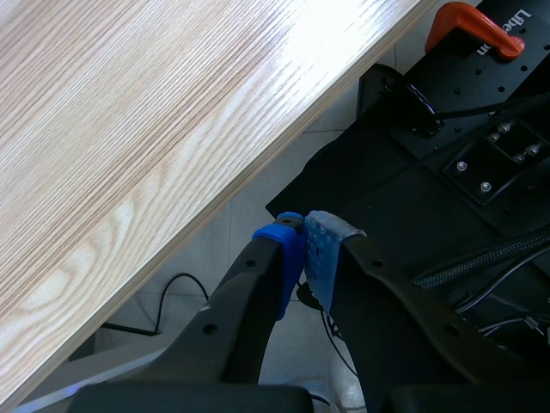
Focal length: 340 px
depth at the surface at (23, 326) = 19 cm
camera range to the surface at (391, 303) = 7 cm
far object the surface at (535, 254) vs the surface at (365, 258) = the surface at (535, 254)
the surface at (515, 240) camera range = 29 cm
distance camera to the surface at (527, 76) = 34 cm
depth reading for the surface at (430, 247) = 35 cm
Euclidean the surface at (391, 303)–the surface at (23, 326) = 22 cm
